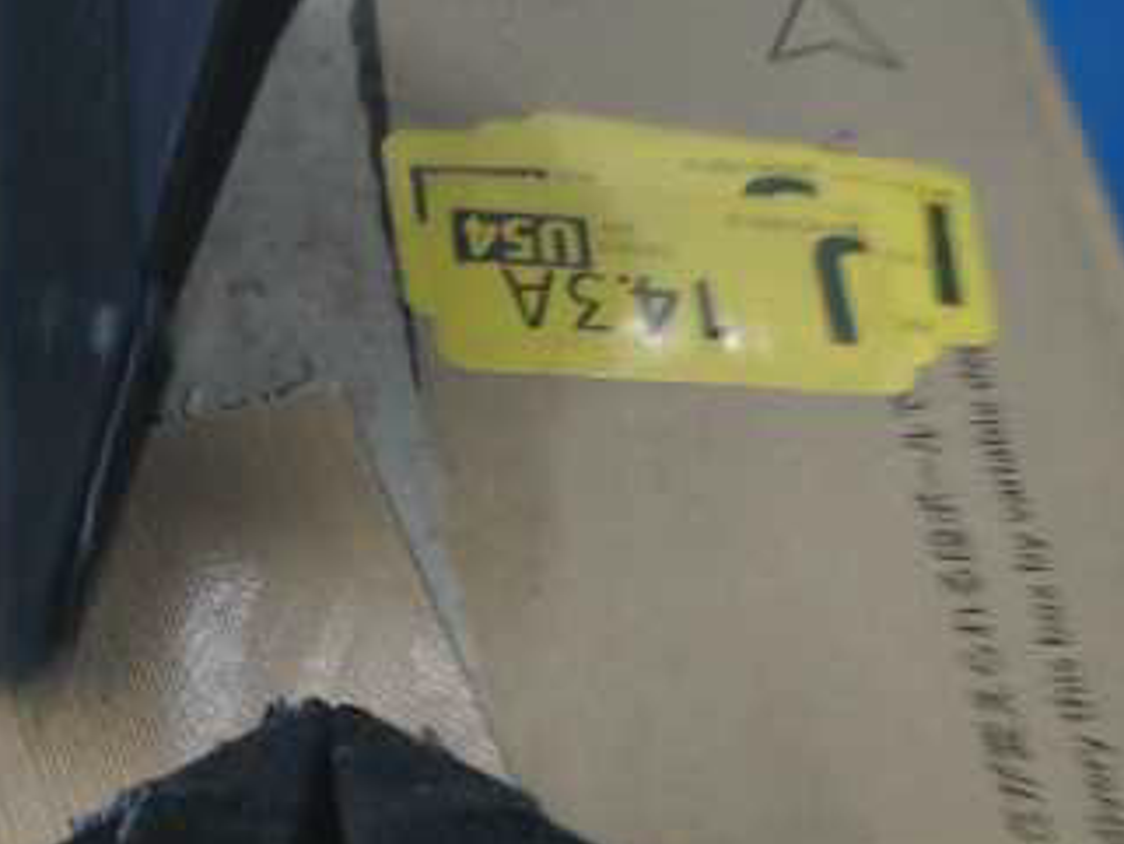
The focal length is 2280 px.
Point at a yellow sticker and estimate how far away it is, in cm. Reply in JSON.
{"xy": [569, 243], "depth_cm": 22.1}
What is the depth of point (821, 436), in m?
0.214
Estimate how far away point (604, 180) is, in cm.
22.7
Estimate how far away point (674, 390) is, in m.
0.214
